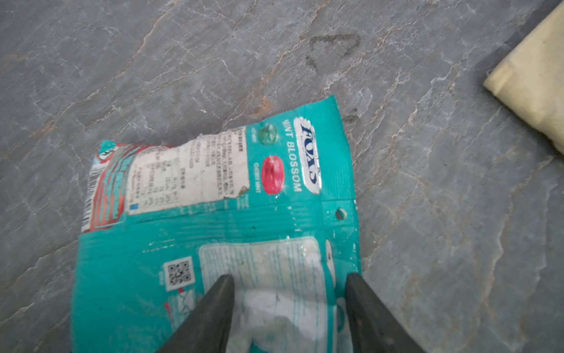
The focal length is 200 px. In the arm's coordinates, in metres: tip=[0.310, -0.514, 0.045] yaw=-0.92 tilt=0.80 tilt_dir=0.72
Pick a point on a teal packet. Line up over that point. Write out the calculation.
Teal packet: pixel (275, 214)
Where the gripper would land: (284, 288)
Gap right in the picture ~ -0.002 m
Gap up in the picture ~ 0.030 m
Picture right, in the arm's axes = (cos(yaw), sin(yaw)) = (cos(-0.92), sin(-0.92)) = (0.606, -0.796)
Picture up, in the arm's axes = (-sin(yaw), cos(yaw)) = (0.796, 0.606)
Move = gap right * picture right + gap up * picture up = -0.002 * (0.606, -0.796) + 0.030 * (0.796, 0.606) = (0.023, 0.020) m
Target = tip + move = (0.310, -0.514) + (0.023, 0.020) = (0.333, -0.494) m
Distance to move = sqrt(0.023**2 + 0.020**2) = 0.030 m
Lined up before moving (within 0.02 m)? 0.030 >= 0.02, so no
